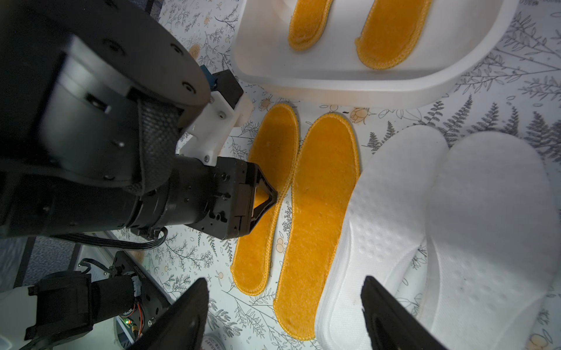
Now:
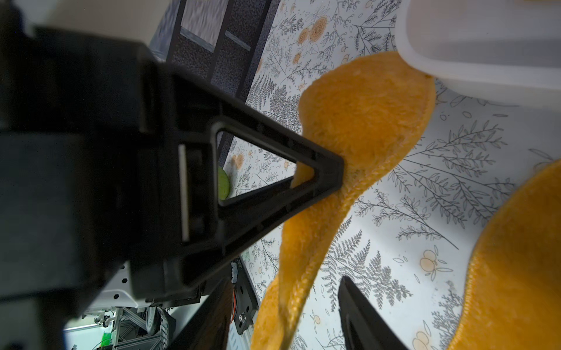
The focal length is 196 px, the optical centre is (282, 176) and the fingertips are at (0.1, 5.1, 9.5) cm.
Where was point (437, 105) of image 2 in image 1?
[268, 104]
